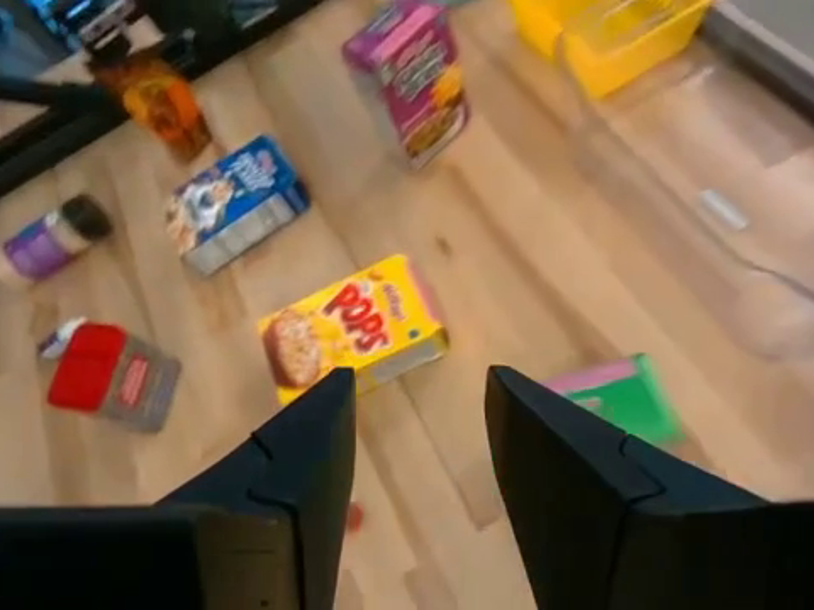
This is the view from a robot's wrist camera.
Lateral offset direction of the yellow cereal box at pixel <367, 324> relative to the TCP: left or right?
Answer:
Left
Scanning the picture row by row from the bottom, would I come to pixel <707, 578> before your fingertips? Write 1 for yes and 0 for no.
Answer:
1
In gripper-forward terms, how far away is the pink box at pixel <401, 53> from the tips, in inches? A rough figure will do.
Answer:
13 inches
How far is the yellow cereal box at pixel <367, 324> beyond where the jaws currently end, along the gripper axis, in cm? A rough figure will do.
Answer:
27 centimetres
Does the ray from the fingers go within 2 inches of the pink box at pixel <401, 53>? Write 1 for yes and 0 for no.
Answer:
0
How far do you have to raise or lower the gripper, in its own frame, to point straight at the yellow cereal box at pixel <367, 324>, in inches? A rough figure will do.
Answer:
Down: 4 inches
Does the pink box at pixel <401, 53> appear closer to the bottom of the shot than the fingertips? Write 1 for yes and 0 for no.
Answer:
0
